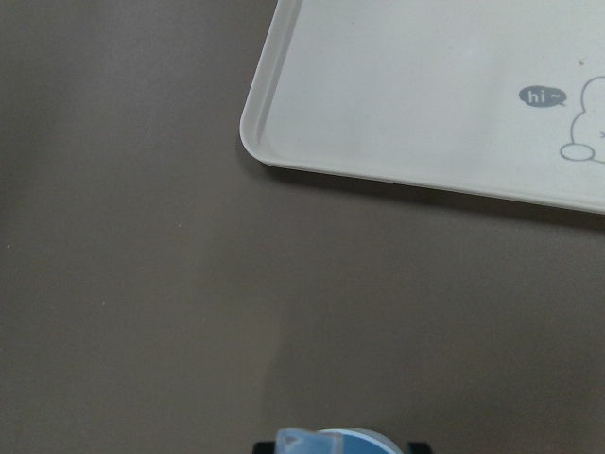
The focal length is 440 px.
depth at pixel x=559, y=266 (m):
0.26
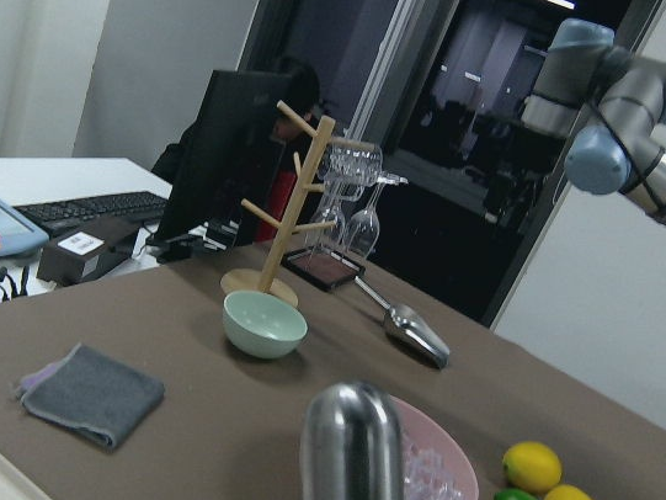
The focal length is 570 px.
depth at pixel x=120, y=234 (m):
1.13
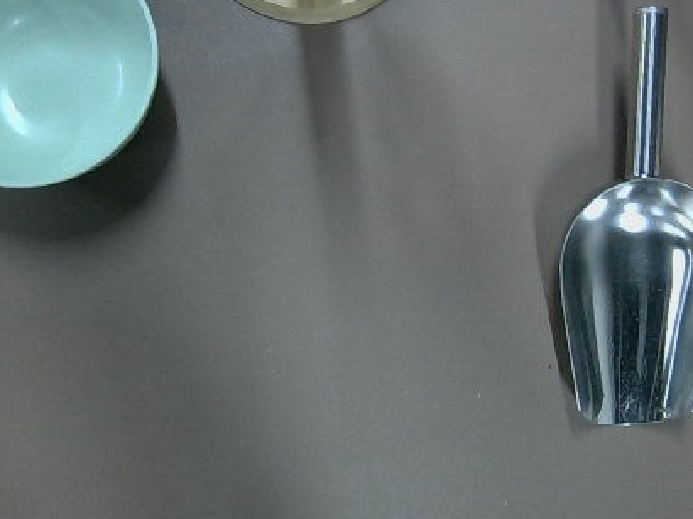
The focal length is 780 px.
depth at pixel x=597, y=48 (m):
0.47
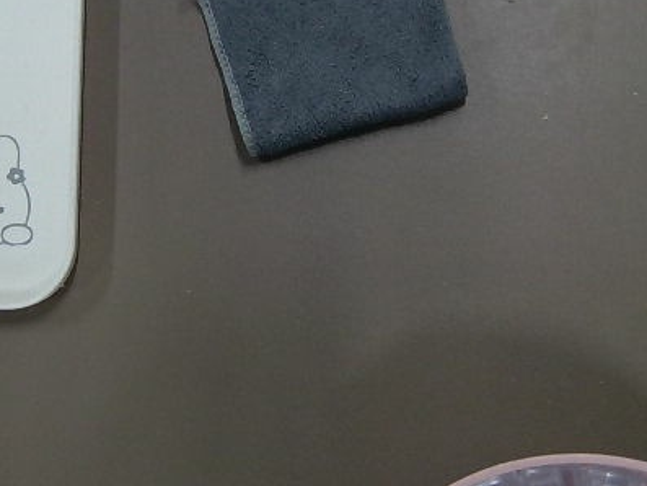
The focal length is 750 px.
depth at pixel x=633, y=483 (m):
0.29
